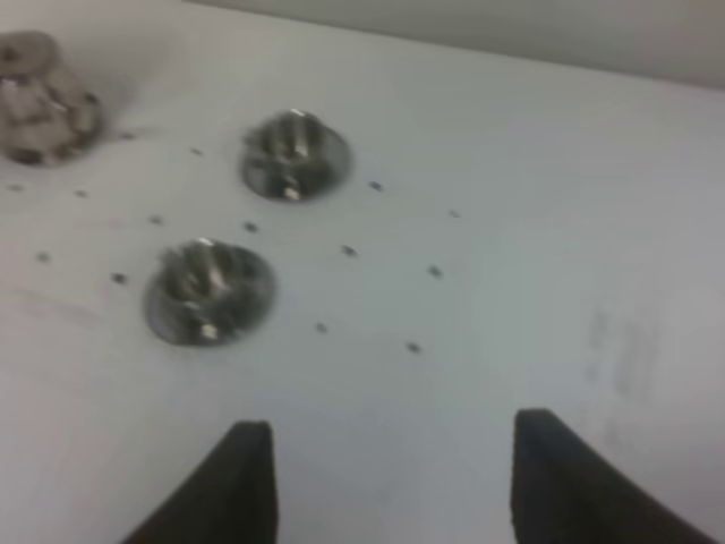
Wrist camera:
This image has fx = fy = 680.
How much farther off is the spot at [221, 103] than the spot at [394, 261]? Measure in cm. A rough figure will do. Number only. -> 12
How much farther off is the spot at [119, 66] than the spot at [367, 161]? Measure in cm. A rough figure will do. Number only. -> 10
How much farther off is the spot at [324, 510] than the spot at [607, 486]? Measure in cm. A rough figure will do. Number only. -> 33
Looking at this photo, what's the depth of the spot at [571, 314]? Measure in cm. A rough figure will do. Number only. -> 49
Estimate, in the real 3D scene, the distance from the spot at [571, 314] to the spot at [324, 510]. Measure in cm. A rough figure will do. Number only. -> 22
What distance separates the spot at [367, 161] from the spot at [221, 103]? Measure in cm. A rough figure will do. Number only. -> 16
What's the distance between the spot at [607, 486] and the spot at [119, 66]? Measure in cm. A rough figure will do. Number only. -> 69
